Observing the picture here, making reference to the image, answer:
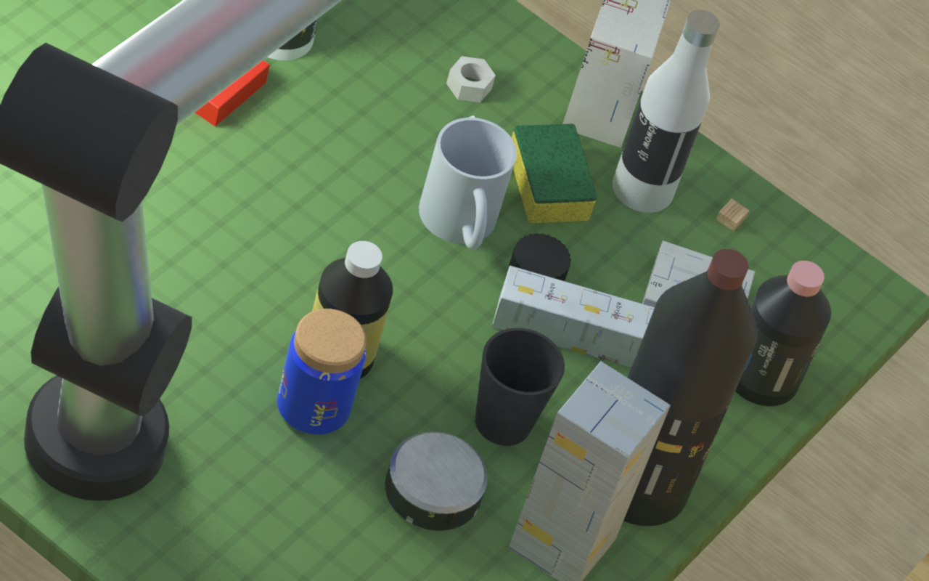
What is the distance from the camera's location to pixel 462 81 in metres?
2.879

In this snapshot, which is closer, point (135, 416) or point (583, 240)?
point (135, 416)

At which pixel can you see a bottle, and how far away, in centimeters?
(785, 334), 264.8 centimeters

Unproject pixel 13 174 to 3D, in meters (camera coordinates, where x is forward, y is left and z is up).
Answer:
(2.728, 0.409, 0.105)

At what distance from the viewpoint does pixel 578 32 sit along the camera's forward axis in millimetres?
4131

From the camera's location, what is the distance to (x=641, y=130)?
2778mm

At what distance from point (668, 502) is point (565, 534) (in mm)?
121

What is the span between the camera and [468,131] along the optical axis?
9.064ft

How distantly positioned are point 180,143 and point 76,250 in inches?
23.63

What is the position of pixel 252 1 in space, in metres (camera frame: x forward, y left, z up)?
(2.224, 0.156, 0.214)

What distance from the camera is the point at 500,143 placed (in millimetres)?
2760

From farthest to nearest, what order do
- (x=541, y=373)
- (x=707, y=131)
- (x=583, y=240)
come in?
(x=707, y=131), (x=583, y=240), (x=541, y=373)

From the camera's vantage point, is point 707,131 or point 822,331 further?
point 707,131

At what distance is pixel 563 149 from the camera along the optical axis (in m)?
2.829

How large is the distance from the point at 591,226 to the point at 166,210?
40.0 cm

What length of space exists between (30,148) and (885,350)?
102.1 cm

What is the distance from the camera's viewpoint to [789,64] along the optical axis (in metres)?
4.170

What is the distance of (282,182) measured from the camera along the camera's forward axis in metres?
2.784
